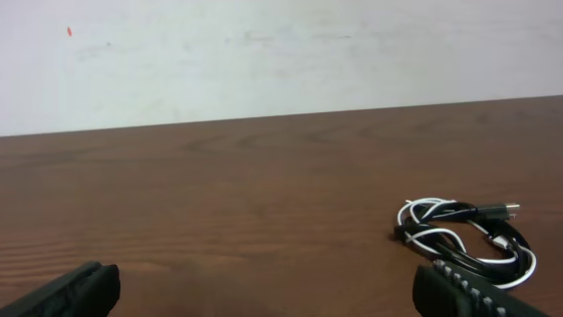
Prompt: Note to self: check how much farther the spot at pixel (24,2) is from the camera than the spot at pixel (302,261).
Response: 14.7 centimeters

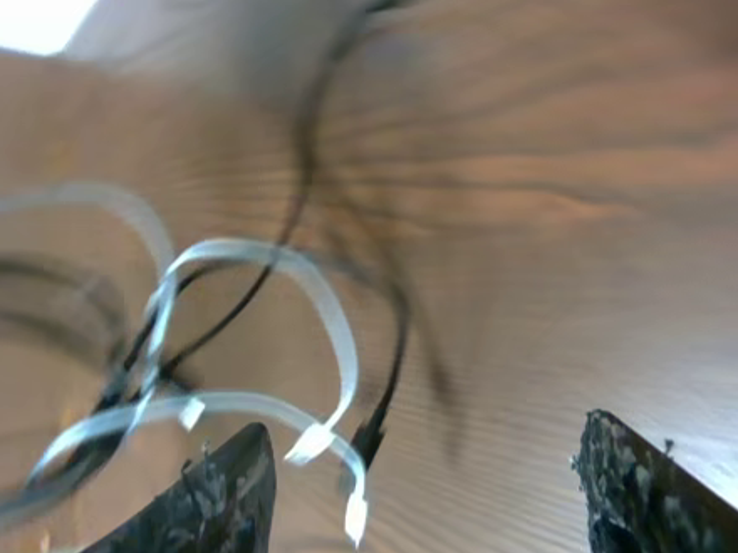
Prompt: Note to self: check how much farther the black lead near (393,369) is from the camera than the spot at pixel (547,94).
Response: 7.9 centimeters

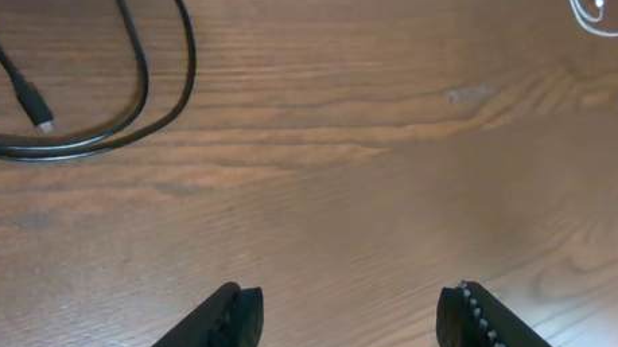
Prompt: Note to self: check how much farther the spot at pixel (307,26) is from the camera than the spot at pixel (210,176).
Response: 5.6 centimeters

